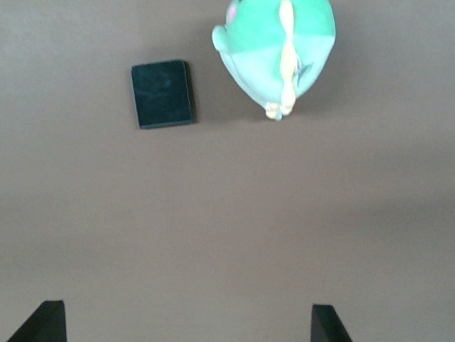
1. Find: distance between gripper tips and the phone. Answer in meters.
~0.416 meters
2. Sideways, where's the dinosaur compared to the fingertips in meters?
0.066 meters to the right
3. what depth is the dinosaur at
Answer in meters.
~0.364 meters
